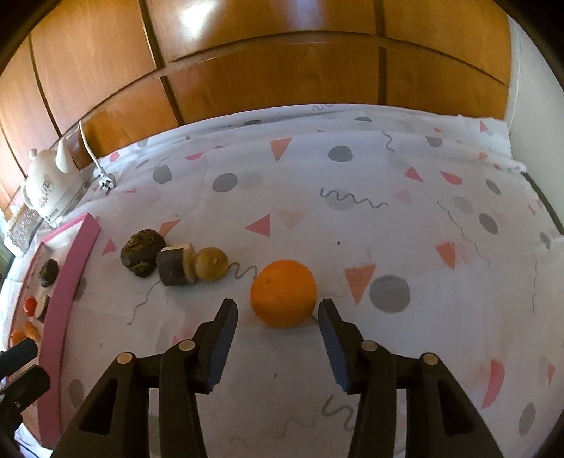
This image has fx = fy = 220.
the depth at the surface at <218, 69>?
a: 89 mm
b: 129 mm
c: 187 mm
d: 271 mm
d
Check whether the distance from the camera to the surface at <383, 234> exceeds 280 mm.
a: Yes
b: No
b
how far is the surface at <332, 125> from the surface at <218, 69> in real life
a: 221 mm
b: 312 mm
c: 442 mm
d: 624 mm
a
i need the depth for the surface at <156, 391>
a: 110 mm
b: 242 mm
a
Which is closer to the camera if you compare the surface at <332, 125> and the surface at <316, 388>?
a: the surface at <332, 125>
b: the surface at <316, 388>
b
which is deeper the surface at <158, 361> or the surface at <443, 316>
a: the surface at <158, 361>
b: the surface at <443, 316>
b
